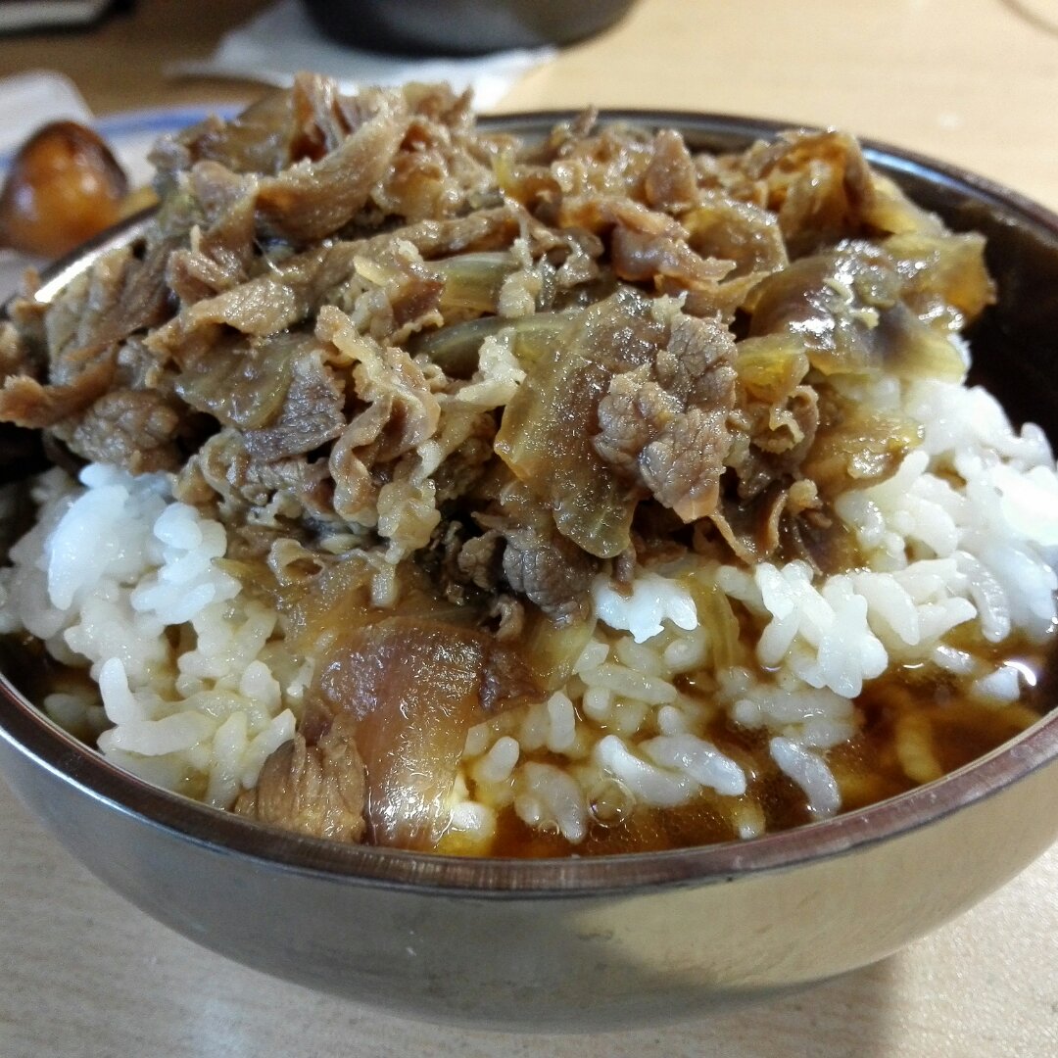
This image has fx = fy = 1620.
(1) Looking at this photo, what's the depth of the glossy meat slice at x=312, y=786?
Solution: The depth is 19.2 centimeters.
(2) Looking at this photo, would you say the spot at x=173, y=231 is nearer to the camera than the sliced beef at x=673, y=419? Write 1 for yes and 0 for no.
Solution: 0
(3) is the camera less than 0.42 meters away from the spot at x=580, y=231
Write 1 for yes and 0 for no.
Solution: 1
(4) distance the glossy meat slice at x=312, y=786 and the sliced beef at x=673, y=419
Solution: Approximately 6.2 centimeters.
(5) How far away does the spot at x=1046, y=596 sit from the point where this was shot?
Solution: The spot at x=1046, y=596 sits about 21.9 centimeters away.
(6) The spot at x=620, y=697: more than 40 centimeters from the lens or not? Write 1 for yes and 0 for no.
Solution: 0
